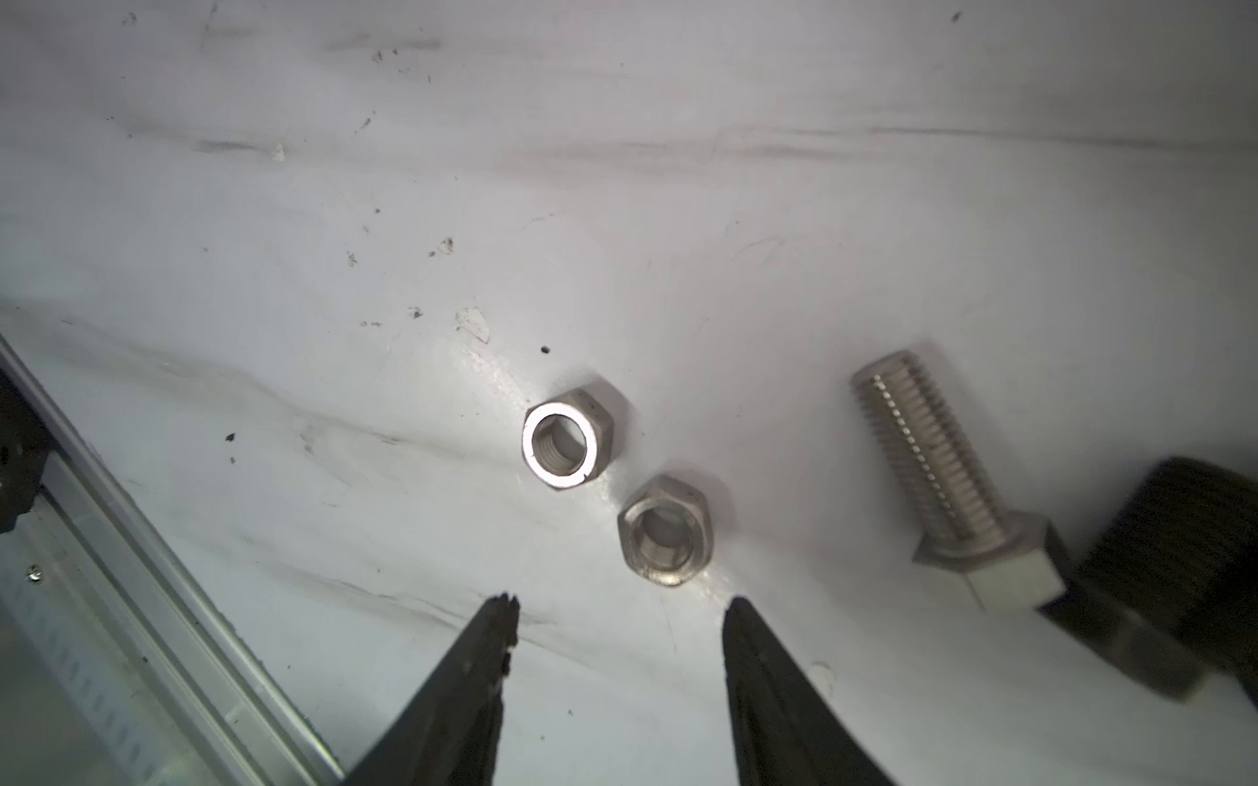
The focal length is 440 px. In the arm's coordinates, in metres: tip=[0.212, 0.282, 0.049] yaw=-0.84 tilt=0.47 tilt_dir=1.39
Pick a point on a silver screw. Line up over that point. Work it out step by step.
Silver screw: pixel (953, 477)
Where the gripper would land: (638, 562)
Error right in the image ~ 0.068 m
Error up in the image ~ 0.030 m
Image right, in the arm's axes = (cos(yaw), sin(yaw)) = (cos(-0.84), sin(-0.84)) = (0.667, -0.745)
Image up, in the arm's axes = (-sin(yaw), cos(yaw)) = (0.745, 0.667)
Move = error right * image right + error up * image up = 0.068 * (0.667, -0.745) + 0.030 * (0.745, 0.667) = (0.068, -0.031) m
New position = tip + move = (0.212, 0.282) + (0.068, -0.031) = (0.280, 0.251) m
Length of the move = sqrt(0.068**2 + (-0.031)**2) = 0.075 m
Lined up already (within 0.02 m)? 0.075 >= 0.02, so no
